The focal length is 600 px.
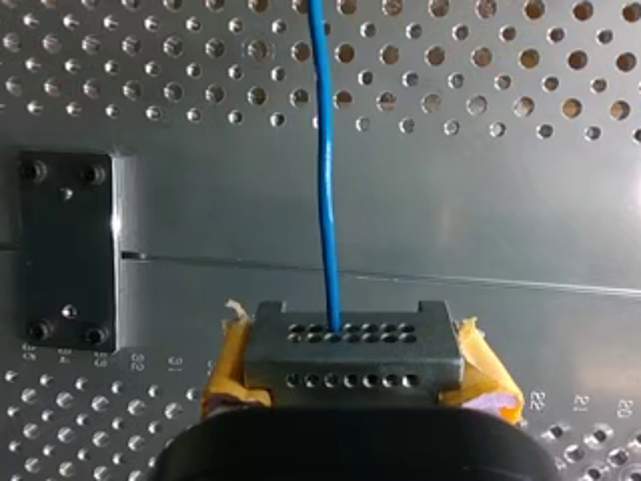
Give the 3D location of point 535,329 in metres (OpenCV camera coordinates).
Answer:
(0.101, 0.042, 0.278)

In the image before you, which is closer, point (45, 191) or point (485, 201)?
point (485, 201)

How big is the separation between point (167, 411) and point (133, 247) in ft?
0.29

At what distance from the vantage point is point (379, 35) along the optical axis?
26.9 centimetres

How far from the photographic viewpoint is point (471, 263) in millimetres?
278

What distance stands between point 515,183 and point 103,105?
7.76 inches

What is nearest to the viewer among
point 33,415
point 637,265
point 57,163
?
point 637,265

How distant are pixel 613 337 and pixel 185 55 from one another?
23.7 centimetres

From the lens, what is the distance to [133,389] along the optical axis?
0.32 m

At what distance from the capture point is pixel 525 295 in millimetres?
277

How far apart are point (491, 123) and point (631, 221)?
0.08 meters

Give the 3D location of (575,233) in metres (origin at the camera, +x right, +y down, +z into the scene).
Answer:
(0.115, -0.003, 0.269)

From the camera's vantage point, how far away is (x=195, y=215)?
296mm

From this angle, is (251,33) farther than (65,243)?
No

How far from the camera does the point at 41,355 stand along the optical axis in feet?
1.05

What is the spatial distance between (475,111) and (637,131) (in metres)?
0.07

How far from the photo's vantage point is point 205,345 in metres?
0.31

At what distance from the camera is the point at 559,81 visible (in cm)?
26.0

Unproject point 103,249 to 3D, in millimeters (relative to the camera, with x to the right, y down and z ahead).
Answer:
(-107, 5, 302)

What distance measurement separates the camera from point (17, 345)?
12.70 inches

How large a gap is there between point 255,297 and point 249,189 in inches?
2.09

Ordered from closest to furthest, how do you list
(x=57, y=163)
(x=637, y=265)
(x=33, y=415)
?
1. (x=637, y=265)
2. (x=57, y=163)
3. (x=33, y=415)

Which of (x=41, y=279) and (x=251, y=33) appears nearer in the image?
(x=251, y=33)
